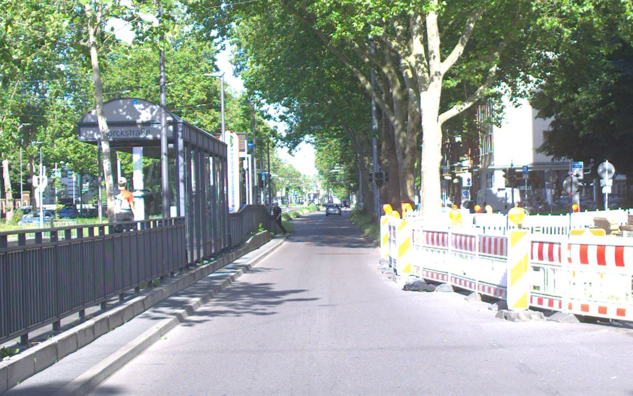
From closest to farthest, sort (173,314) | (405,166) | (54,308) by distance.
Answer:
(54,308) < (173,314) < (405,166)

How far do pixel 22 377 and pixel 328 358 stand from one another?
384cm

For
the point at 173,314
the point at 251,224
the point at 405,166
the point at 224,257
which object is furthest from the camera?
the point at 405,166

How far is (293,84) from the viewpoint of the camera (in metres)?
79.1

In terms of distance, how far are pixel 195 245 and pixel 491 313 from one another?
275 inches

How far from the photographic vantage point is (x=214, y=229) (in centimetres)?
2913

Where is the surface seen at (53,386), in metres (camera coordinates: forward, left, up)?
(11.21, 2.01, -1.43)

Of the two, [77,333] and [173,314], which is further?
[173,314]

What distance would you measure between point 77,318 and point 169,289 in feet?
18.4

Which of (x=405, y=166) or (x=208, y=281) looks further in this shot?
(x=405, y=166)

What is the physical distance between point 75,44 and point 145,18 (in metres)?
1.34

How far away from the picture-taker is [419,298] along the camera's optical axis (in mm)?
22842

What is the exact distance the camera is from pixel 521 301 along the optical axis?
60.8ft

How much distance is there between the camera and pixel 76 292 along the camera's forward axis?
46.7 feet

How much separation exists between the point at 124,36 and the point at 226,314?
15.5 feet

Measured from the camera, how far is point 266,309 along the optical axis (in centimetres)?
2058

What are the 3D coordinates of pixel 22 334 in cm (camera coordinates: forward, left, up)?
(1177, 235, -109)

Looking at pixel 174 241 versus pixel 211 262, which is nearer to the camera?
pixel 174 241

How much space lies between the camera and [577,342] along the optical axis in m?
15.7

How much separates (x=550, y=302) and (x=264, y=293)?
5.94 metres

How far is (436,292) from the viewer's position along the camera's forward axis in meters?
24.4

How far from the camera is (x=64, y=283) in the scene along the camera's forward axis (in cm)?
1360

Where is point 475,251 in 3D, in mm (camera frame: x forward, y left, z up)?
(24033, -2614, -864)
